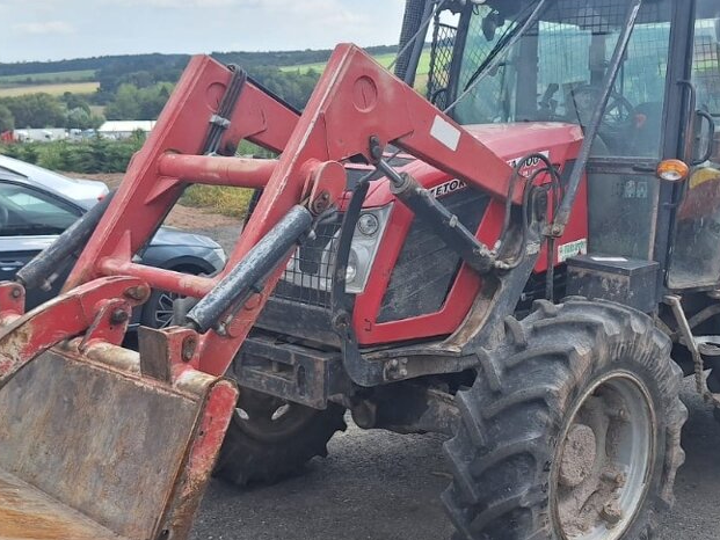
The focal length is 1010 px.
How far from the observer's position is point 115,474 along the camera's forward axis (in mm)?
3108

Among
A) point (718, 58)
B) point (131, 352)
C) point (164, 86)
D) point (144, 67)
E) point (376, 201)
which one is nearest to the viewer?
point (131, 352)

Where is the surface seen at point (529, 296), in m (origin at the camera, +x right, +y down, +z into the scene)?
(0.75, 0.12, 4.48)

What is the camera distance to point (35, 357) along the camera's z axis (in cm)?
306

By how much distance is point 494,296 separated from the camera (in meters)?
4.10

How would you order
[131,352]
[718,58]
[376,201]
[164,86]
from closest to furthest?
1. [131,352]
2. [376,201]
3. [718,58]
4. [164,86]

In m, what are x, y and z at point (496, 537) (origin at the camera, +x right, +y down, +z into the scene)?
(0.47, 0.91, 3.47)

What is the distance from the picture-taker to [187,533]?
2.82 m

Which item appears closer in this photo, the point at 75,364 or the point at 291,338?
the point at 75,364

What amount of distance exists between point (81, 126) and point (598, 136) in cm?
1835

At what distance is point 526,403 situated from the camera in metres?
3.48

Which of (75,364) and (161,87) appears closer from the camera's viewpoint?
(75,364)

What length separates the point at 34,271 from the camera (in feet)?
12.0

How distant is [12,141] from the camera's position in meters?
20.0

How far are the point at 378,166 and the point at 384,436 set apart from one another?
261cm

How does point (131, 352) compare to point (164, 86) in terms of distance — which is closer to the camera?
point (131, 352)

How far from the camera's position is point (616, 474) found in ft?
13.2

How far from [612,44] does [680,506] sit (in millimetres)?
2184

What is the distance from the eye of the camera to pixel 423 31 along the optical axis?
5.08m

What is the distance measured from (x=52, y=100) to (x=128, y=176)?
22474 mm

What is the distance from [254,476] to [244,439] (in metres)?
0.23

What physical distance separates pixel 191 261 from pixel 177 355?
4.73 metres

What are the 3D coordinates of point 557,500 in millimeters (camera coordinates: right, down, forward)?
(712, 830, 3647)
